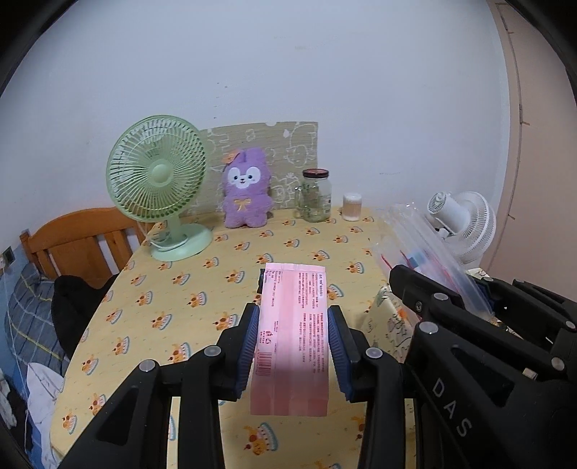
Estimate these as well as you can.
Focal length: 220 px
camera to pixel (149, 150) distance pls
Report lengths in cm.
Maybe 31.9 cm.

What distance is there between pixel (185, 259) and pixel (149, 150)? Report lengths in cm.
Roughly 26.0 cm in a straight line.

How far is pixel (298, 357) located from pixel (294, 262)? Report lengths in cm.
Straight line: 35.2 cm.

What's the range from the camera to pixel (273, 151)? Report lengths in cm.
61.6 cm.

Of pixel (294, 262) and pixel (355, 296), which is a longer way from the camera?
That's pixel (294, 262).

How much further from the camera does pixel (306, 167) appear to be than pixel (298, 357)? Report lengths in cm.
Just about 55.1 cm.

